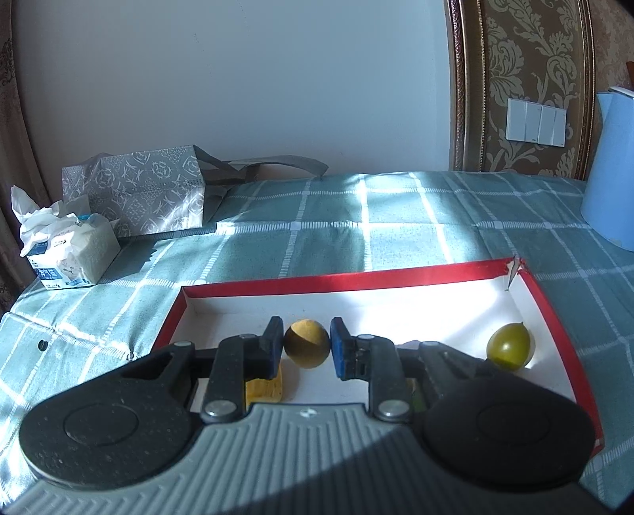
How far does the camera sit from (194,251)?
1.176ft

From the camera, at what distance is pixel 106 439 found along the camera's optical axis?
0.041m

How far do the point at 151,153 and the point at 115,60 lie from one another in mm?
472

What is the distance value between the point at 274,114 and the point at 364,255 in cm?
42.6

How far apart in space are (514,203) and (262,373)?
1.473 feet

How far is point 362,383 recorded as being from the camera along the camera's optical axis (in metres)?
0.190

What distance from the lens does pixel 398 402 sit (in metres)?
0.061

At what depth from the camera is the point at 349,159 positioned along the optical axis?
0.625 metres

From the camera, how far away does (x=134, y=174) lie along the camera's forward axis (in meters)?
0.369

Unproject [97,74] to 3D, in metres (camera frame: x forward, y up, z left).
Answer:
(0.530, 0.470, 0.559)

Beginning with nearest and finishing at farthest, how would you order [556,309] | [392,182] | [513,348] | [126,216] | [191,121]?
[513,348] < [556,309] < [126,216] < [392,182] < [191,121]

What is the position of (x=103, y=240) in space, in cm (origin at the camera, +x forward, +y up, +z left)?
(34.9, 1.5, 29.0)

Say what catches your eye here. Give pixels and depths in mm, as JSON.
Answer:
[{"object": "small yellow ball fruit", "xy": [306, 344], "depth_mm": 124}, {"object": "red tray", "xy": [349, 279], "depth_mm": 244}]

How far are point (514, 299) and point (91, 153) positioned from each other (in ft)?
3.284

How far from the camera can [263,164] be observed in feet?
1.842

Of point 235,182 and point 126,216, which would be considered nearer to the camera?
point 126,216

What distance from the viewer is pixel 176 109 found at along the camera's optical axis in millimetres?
592

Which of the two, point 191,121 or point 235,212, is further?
point 191,121
